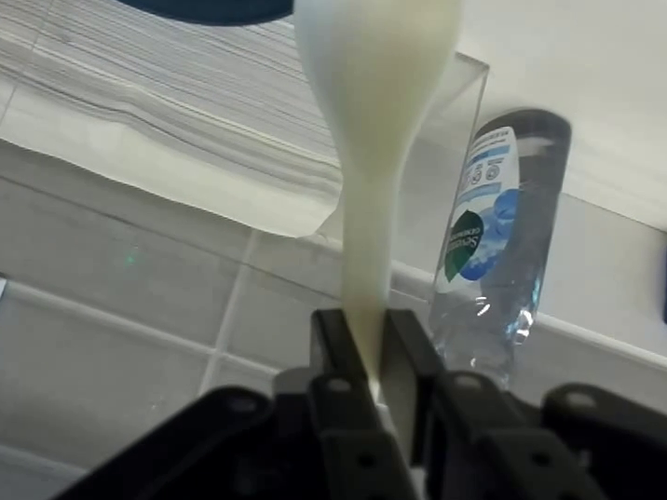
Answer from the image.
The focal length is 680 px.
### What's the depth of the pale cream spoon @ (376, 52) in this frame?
0.169 m, roughly.

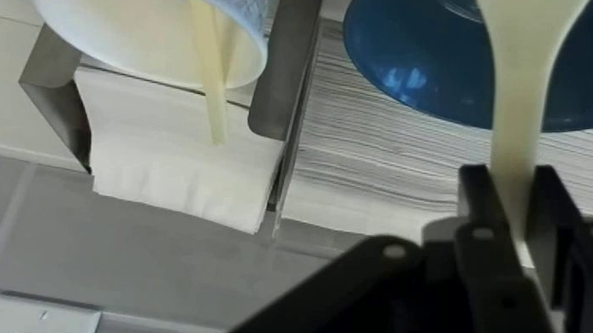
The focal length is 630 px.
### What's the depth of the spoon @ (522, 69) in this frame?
0.150 m, roughly.

